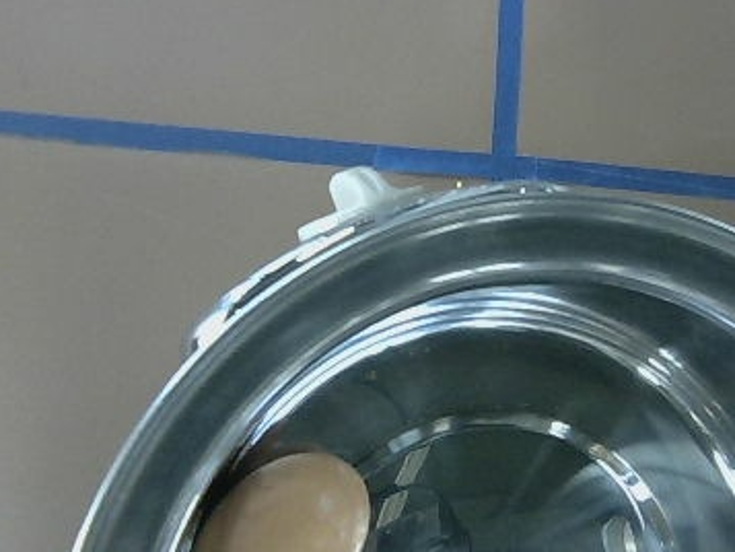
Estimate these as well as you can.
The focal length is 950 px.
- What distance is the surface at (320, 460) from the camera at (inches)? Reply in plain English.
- The camera is 11.3 inches from the surface at (320, 460).
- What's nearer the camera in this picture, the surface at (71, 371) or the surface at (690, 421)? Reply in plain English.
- That would be the surface at (690, 421).
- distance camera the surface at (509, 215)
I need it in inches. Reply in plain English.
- The depth is 9.2 inches.
